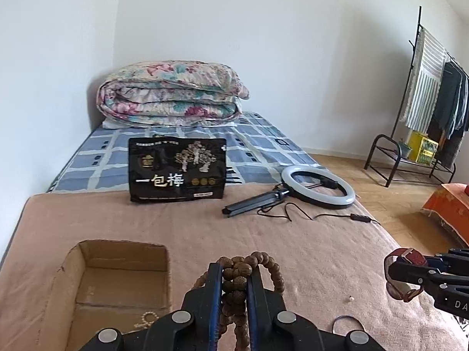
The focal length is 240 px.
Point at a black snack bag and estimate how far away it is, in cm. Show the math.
Location: (168, 168)
Opposite edges: (176, 137), (178, 200)
Span in pixels = √((178 - 176)² + (200 - 137)²) = 63 px
Real span ≈ 14.9 cm
Distance = focal length × real span / span in pixels = 240 × 14.9 / 63 = 56.8 cm
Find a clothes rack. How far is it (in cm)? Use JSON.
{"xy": [393, 154], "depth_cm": 166.6}
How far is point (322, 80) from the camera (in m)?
1.582
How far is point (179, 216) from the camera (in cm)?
52.6
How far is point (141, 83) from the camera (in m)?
0.904
